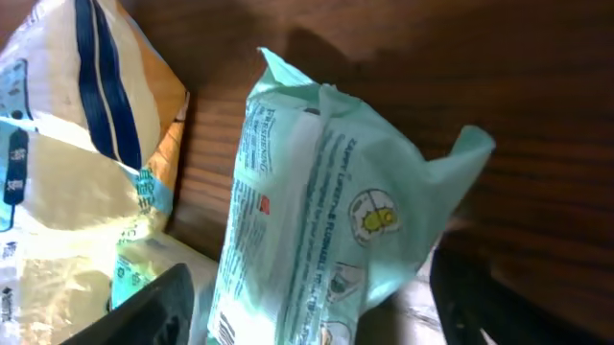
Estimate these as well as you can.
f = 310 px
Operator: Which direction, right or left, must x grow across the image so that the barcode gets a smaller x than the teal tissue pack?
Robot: Right.
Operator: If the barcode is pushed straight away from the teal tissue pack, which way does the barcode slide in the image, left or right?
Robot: Left.
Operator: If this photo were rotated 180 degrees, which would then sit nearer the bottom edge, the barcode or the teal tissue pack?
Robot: The teal tissue pack.
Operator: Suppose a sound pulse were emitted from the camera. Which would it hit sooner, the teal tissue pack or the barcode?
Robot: The teal tissue pack.
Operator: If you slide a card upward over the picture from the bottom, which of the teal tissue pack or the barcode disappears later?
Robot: The teal tissue pack.
